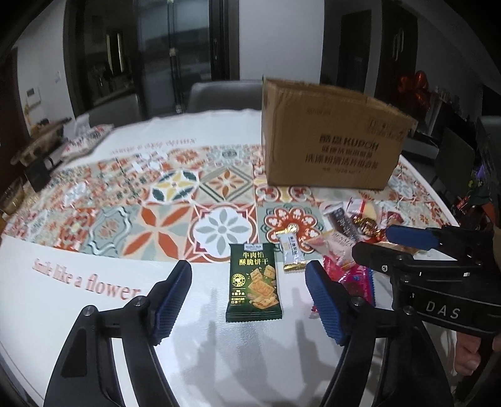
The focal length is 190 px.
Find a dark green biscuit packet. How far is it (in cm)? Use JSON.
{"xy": [254, 300], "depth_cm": 16.9}
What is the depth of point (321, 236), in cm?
22.2
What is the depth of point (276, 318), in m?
0.163
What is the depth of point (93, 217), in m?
0.255
